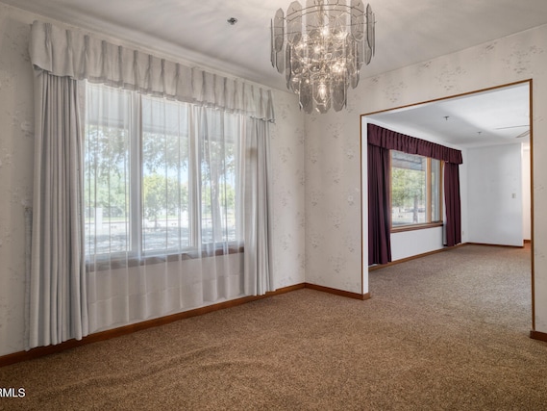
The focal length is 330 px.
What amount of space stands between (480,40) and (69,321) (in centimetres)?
421

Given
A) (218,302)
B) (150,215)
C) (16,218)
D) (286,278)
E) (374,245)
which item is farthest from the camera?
(374,245)

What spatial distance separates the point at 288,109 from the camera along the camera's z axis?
437 cm

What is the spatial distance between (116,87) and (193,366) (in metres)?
2.32

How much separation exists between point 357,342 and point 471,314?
1532 mm

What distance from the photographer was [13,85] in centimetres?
237

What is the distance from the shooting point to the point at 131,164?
9.45 feet

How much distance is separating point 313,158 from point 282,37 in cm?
243

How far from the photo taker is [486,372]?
2270 mm

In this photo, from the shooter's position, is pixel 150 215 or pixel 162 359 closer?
pixel 162 359

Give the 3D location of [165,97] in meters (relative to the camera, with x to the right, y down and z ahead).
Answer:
(-1.01, -1.01, 3.08)

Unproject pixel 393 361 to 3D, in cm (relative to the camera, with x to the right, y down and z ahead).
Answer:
(86, 112, 242)

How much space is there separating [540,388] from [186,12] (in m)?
3.50

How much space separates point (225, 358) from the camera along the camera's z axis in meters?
2.45

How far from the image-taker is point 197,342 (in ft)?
9.02

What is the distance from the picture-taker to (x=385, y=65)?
3.62 m

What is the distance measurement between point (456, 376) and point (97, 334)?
273cm

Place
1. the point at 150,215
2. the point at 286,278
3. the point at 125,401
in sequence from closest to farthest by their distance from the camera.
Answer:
the point at 125,401 → the point at 150,215 → the point at 286,278

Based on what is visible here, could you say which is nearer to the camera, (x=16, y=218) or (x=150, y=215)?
(x=16, y=218)

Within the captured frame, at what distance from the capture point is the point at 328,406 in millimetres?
1877

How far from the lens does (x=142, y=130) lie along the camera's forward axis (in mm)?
2963

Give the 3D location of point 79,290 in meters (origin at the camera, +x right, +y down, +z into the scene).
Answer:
(-1.49, 0.65, 2.51)

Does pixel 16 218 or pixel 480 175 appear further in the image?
pixel 480 175
